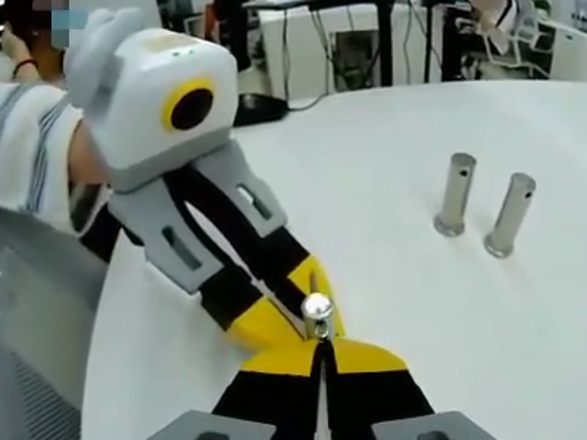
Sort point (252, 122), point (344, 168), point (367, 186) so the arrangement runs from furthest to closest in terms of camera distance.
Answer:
point (252, 122) > point (344, 168) > point (367, 186)

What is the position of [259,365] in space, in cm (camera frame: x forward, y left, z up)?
(8.8, 1.1, -4.5)

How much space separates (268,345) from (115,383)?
12.9 centimetres

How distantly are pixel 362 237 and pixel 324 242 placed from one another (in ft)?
0.10

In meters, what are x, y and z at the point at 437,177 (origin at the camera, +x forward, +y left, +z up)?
(0.278, -0.140, 0.041)

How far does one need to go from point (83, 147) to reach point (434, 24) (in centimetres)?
209.1

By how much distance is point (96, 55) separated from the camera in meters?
0.09

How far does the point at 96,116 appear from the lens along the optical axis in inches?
4.54

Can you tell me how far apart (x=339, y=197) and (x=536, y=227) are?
0.597ft

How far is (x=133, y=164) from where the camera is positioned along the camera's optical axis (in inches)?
4.86

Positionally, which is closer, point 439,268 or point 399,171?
point 439,268

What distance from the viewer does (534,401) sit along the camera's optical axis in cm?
11.6

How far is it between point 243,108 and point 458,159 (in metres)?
0.32

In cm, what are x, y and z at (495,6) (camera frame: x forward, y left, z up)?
(135.0, -129.1, 137.7)

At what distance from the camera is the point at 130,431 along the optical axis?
0.459ft

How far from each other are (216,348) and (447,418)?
0.523ft

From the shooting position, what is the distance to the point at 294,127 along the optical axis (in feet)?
1.29

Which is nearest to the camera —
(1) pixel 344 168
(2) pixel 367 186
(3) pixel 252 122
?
(2) pixel 367 186

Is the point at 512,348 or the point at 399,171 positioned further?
the point at 399,171

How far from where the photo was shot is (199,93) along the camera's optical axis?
0.386 feet

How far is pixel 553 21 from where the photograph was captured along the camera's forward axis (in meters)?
2.11

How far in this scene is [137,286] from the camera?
229 millimetres
